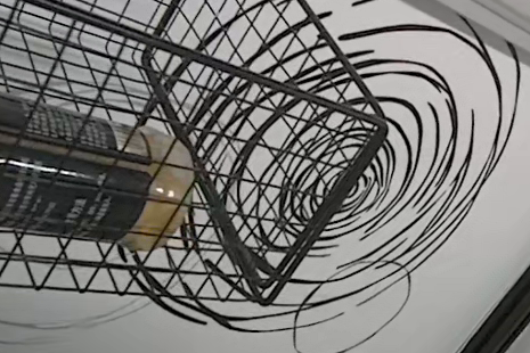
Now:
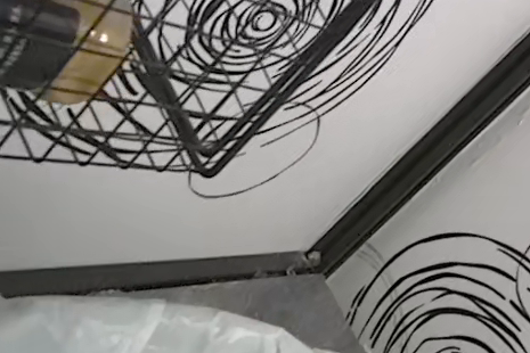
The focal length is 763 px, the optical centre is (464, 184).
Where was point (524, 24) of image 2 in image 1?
out of view
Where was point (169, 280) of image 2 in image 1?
out of view
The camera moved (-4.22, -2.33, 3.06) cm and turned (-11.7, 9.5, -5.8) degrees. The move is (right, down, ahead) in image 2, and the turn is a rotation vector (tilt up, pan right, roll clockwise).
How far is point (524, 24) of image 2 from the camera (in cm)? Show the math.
Same point in image 1: out of view, so can't triangulate
Depth by eye ≈ 73.1 cm
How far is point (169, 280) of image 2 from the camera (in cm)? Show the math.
Same point in image 1: out of view, so can't triangulate
Depth by eye ≈ 66.3 cm
